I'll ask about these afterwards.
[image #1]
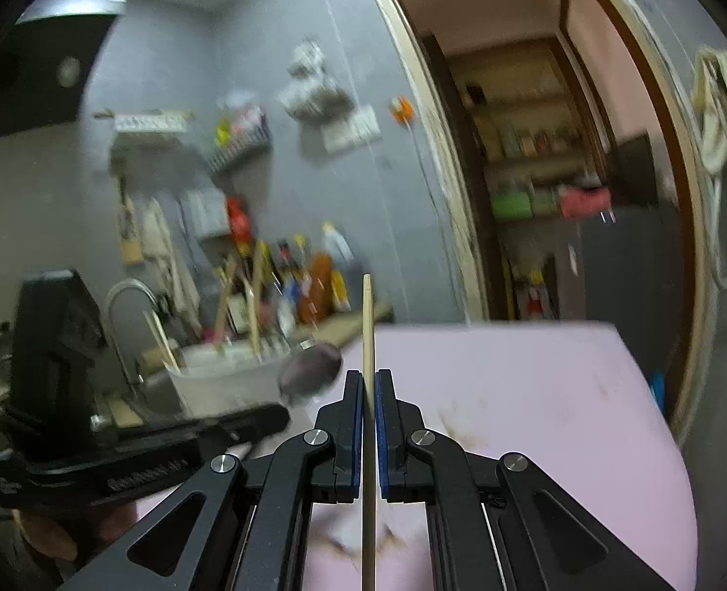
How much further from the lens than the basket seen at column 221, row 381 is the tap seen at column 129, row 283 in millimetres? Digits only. 295
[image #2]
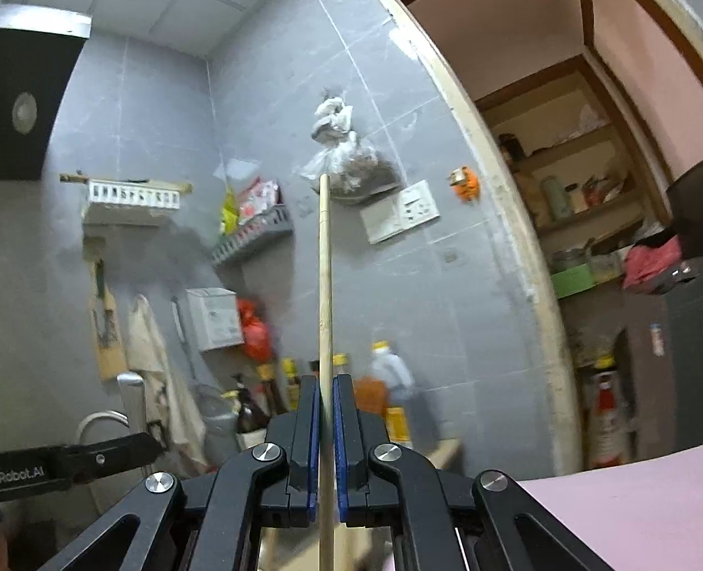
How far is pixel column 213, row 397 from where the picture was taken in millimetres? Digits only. 805
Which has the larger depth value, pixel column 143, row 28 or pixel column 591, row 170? pixel column 591, row 170
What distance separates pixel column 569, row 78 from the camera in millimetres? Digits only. 1430
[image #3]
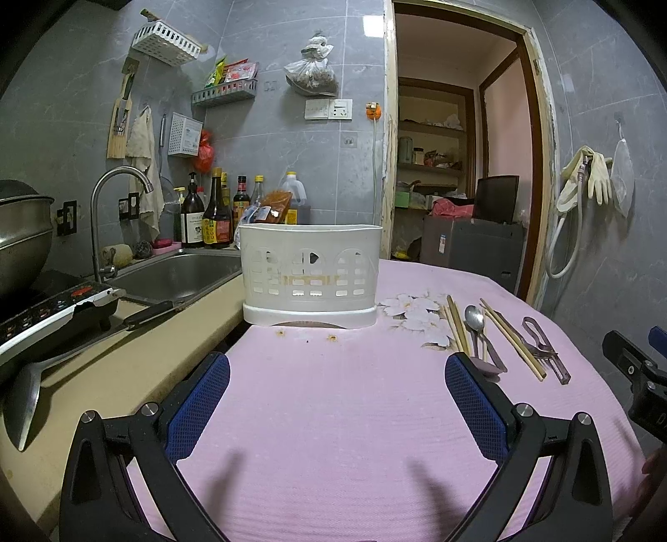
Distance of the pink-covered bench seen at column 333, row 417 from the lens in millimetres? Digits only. 180
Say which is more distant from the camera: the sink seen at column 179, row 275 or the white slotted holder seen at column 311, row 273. sink
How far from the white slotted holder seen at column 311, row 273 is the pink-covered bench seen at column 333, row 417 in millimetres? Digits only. 175
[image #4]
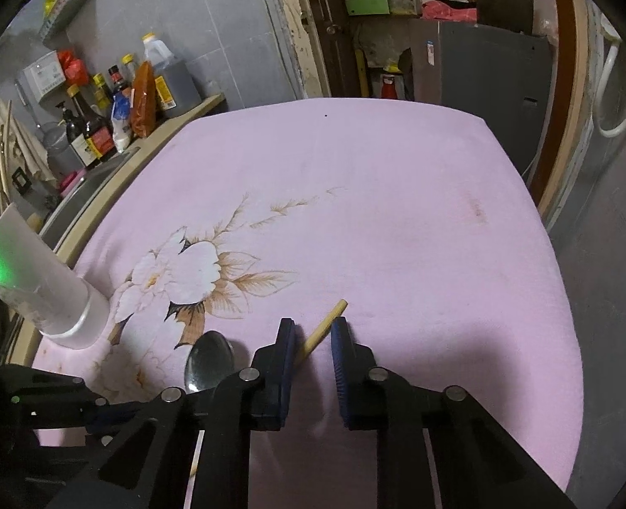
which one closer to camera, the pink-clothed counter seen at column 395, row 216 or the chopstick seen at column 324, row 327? chopstick
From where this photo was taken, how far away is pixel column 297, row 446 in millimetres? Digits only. 89
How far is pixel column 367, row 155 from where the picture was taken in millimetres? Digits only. 204
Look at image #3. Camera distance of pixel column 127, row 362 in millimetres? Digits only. 197
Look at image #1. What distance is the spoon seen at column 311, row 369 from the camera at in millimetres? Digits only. 173
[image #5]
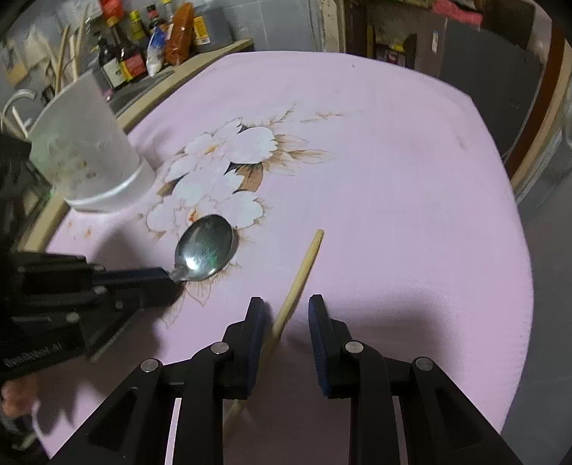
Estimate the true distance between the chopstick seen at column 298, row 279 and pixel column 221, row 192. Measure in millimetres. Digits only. 89
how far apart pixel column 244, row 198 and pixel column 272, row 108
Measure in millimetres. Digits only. 122
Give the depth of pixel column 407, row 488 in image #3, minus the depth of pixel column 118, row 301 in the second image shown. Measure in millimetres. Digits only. -566
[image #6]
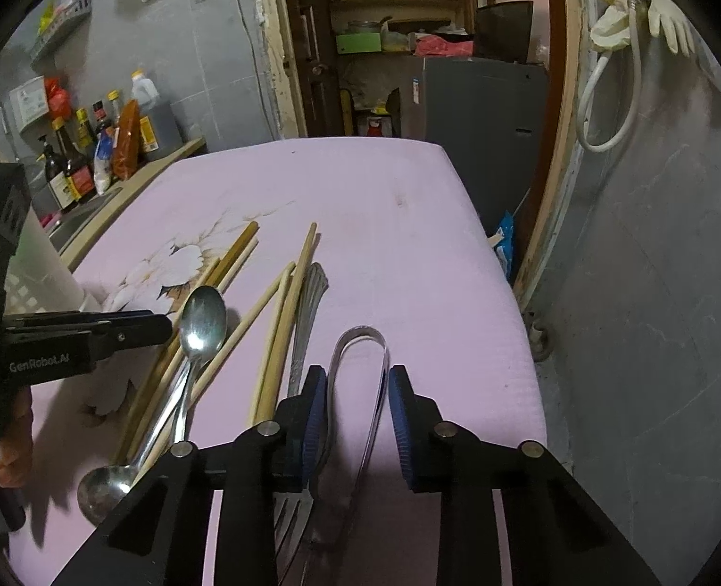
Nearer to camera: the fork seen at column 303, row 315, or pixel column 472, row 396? pixel column 472, row 396
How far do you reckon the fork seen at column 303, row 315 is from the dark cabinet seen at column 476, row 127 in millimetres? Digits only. 1019
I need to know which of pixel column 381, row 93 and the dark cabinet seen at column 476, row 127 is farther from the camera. pixel column 381, row 93
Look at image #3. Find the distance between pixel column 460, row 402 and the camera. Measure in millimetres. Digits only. 88
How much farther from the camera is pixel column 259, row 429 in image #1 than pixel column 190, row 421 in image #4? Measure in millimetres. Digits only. 84
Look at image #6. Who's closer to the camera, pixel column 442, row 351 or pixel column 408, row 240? pixel column 442, row 351
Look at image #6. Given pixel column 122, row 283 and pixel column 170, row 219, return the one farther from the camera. pixel column 170, row 219
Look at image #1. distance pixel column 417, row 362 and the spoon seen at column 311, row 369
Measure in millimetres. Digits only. 290
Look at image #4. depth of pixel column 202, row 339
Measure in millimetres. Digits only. 114
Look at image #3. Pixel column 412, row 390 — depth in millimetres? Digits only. 212
